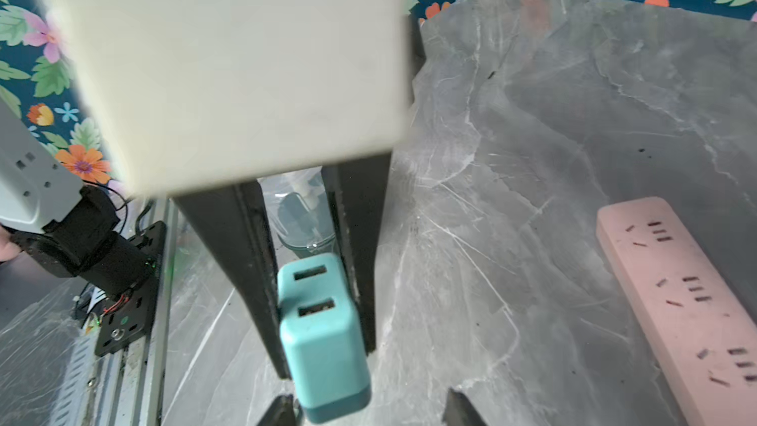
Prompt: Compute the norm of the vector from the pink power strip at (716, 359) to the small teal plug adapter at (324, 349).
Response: 22.1 cm

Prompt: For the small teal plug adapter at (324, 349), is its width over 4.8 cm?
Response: no

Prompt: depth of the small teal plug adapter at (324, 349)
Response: 10.5 cm

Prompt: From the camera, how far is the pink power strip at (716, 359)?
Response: 18.3 cm

